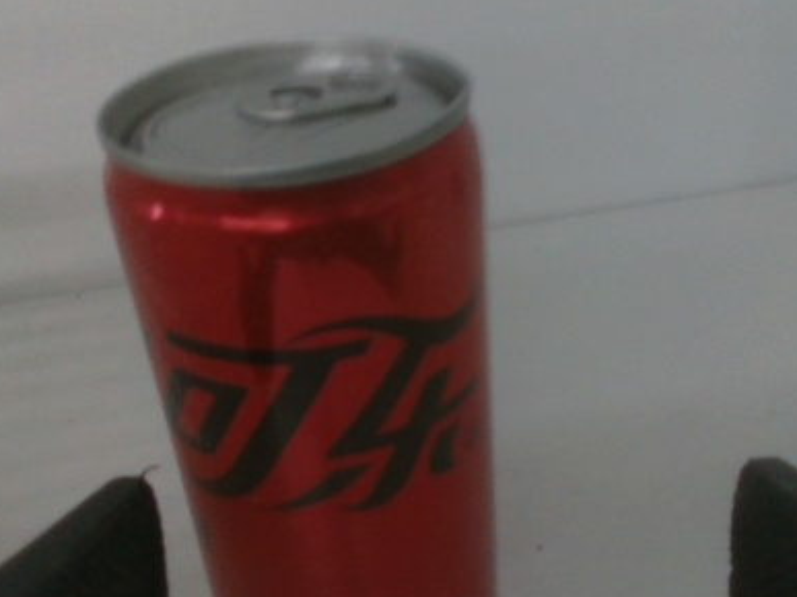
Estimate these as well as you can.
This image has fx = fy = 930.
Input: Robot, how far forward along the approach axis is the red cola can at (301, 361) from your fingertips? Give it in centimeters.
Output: 1.7cm
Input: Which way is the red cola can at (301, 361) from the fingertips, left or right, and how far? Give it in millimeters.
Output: left by 20mm
